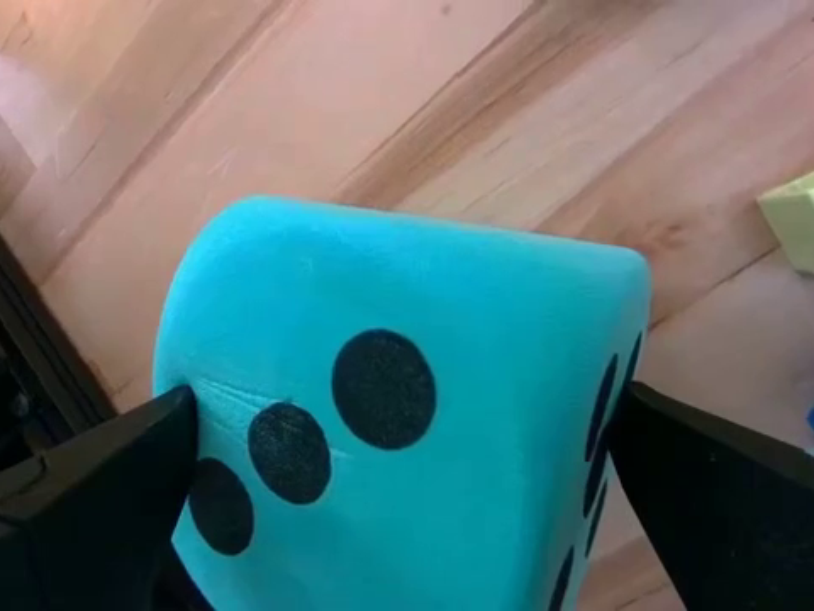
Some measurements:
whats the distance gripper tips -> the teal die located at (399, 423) ~1.2in.
